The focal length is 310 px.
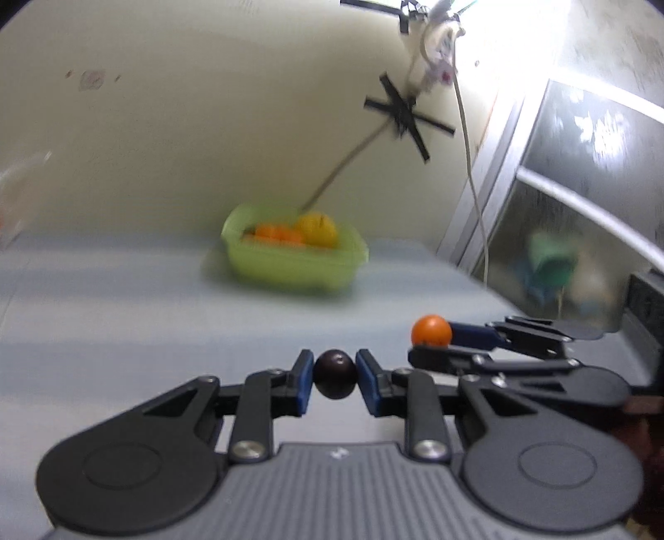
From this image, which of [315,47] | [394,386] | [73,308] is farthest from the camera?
[315,47]

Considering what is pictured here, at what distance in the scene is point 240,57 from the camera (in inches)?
12.55

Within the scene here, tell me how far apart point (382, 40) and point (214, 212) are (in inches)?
15.55

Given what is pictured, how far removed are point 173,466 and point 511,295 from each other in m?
0.754

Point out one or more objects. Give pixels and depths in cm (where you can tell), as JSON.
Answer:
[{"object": "plain cream painted wall", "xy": [187, 125], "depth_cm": 34.1}, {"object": "frosted patterned glass window", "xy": [589, 158]}, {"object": "power strip", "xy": [436, 71], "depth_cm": 39.4}, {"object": "sheet", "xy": [125, 316], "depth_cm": 22.9}]

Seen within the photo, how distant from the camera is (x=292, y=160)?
0.451 meters

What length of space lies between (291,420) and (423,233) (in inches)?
22.83

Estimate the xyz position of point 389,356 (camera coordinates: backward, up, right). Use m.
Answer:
(-0.295, -0.070, 0.050)

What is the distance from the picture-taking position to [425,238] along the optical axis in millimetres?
702

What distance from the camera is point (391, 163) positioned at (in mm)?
542

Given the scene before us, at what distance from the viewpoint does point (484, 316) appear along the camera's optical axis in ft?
1.415

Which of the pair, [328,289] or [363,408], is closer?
[363,408]

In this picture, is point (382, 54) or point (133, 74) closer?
point (133, 74)

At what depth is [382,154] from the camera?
0.521 metres

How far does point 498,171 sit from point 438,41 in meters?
0.356

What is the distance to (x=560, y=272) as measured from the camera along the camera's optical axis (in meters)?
0.545

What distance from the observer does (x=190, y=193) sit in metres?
0.398

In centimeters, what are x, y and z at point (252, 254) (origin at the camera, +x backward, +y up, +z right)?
(-32.3, 3.3, -9.2)
